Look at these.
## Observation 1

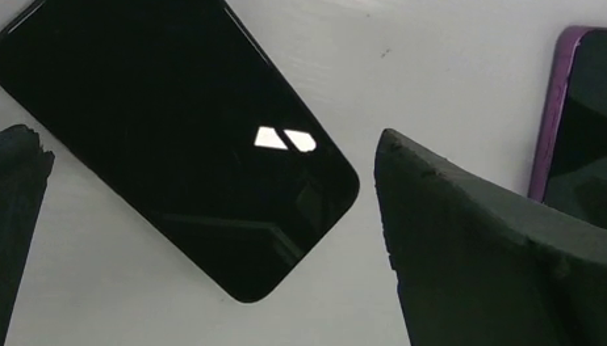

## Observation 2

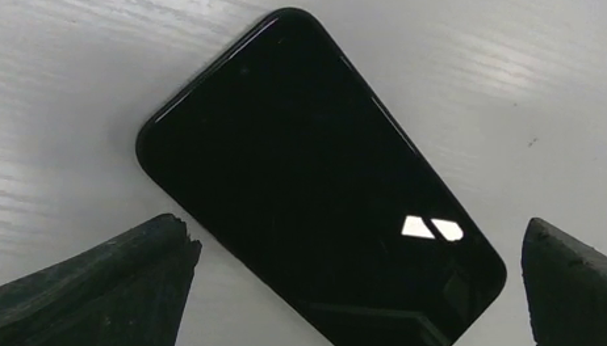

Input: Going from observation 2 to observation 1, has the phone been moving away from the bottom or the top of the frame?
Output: the bottom
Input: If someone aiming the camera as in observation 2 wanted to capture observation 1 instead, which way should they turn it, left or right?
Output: right
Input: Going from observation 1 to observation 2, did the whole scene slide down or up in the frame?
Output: down
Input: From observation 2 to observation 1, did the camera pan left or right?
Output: right
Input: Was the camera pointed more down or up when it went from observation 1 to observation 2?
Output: up
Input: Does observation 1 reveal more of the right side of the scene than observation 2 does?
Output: yes
